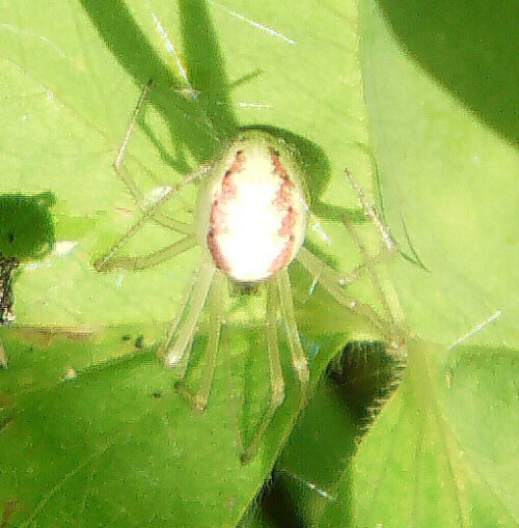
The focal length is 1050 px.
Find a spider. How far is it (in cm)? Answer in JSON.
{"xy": [240, 252], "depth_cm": 3.4}
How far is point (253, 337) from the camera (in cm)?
3.7
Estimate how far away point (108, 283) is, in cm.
3.6
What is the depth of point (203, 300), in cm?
3.7
